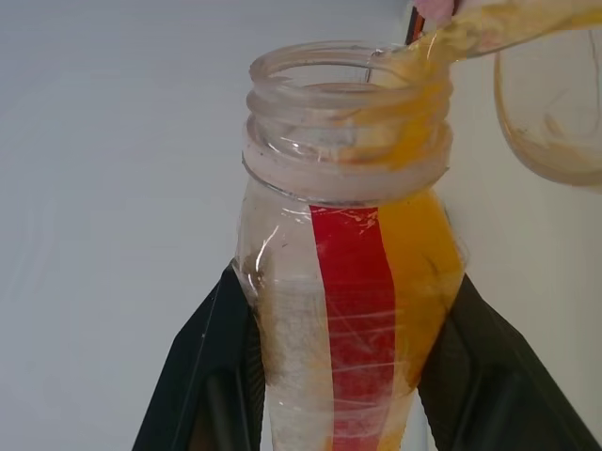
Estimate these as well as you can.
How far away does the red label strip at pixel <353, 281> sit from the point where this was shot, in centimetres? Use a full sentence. From the viewpoint of this photo, the red label strip at pixel <353, 281> is 6.2 centimetres away.
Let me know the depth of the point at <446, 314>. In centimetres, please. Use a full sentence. The range from the camera to the point at <446, 314> is 6.6 centimetres.
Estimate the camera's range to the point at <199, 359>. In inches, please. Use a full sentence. In this image, the depth of the point at <199, 359> is roughly 2.4 inches.
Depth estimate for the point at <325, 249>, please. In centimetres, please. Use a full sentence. The camera is separated from the point at <325, 249> by 6.8 centimetres.
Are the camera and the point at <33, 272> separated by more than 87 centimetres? Nope.
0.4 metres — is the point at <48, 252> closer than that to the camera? Nope.
